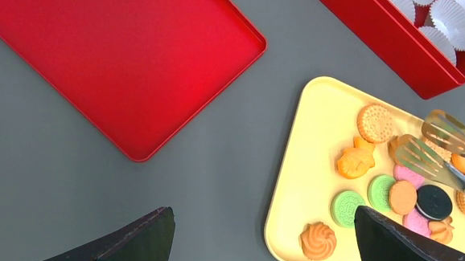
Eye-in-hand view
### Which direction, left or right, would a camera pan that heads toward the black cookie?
Right

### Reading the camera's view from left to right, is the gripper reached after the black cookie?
No

